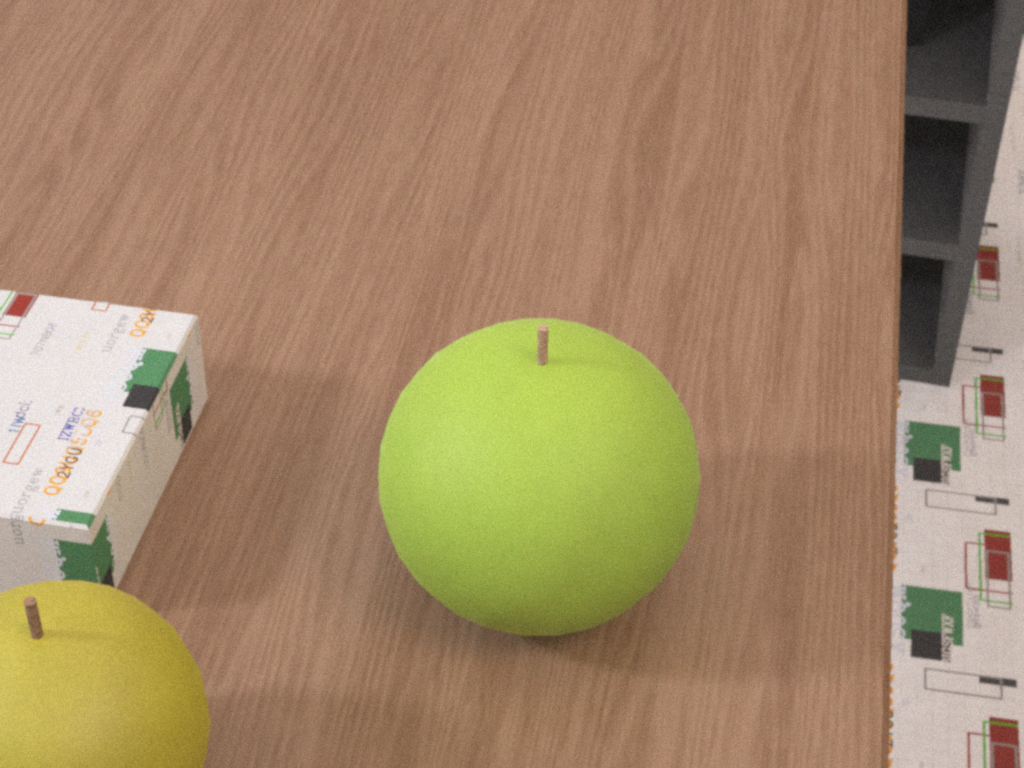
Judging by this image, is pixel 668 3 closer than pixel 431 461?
No

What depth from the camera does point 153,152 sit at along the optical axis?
2.082 feet

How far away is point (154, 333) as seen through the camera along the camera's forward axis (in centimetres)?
51.3

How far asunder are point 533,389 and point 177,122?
0.259m

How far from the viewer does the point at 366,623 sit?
1.562 ft

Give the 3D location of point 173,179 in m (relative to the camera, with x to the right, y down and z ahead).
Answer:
(-0.110, -0.066, 0.623)

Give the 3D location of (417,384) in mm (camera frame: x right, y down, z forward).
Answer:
(-22, 0, 453)

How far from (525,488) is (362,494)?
0.095m

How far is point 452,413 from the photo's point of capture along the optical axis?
0.437 metres

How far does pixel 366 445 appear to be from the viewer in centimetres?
52.6

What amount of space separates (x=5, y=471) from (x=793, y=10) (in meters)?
0.369

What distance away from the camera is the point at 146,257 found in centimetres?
59.0

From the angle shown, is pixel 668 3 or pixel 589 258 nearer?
pixel 589 258

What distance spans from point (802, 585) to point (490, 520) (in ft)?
0.329

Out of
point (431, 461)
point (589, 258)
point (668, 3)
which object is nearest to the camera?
point (431, 461)

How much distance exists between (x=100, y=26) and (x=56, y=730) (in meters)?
0.377

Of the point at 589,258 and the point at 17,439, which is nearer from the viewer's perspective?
the point at 17,439

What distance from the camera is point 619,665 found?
46.7 centimetres

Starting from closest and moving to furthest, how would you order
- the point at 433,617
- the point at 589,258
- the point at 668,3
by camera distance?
1. the point at 433,617
2. the point at 589,258
3. the point at 668,3

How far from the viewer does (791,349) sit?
0.560 m

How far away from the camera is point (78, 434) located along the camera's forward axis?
1.581 feet

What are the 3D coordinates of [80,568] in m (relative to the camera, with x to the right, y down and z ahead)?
(-0.105, 0.045, 0.467)

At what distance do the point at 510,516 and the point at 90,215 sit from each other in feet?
0.780
